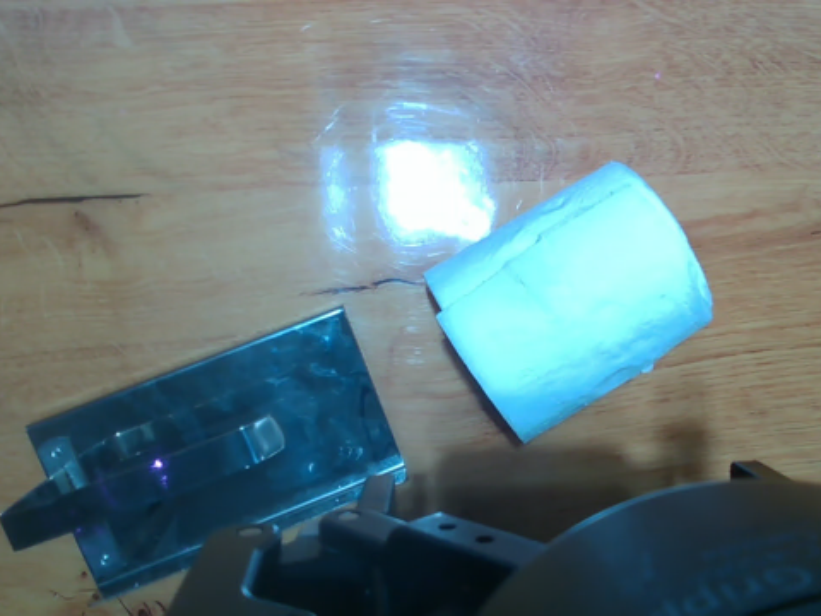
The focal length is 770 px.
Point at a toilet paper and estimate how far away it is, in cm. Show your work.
Pixel: (575, 296)
Opposite edges: (465, 363), (683, 234)
Span in pixels = sqrt((683 - 465)^2 + (363 - 234)^2) = 253 px
True span: about 10.8 cm
Depth = focal length * true span / span in pixels = 770 * 10.8 / 253 = 32.9 cm
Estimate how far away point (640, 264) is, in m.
0.332
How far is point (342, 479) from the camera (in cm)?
42.4
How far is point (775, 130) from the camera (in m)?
0.424
